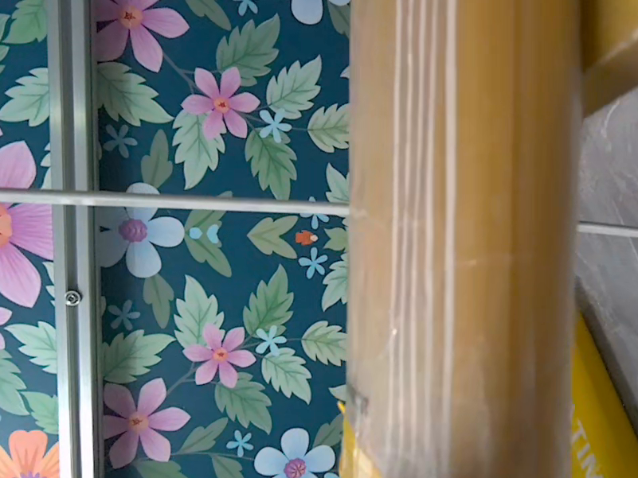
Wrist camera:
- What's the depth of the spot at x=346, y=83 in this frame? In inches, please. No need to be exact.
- about 23 inches
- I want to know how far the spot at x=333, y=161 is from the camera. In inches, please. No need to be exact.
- about 24 inches
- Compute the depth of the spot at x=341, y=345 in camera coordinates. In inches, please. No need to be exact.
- about 24 inches
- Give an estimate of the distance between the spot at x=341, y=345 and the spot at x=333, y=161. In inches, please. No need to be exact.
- about 8 inches
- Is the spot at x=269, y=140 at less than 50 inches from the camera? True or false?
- true
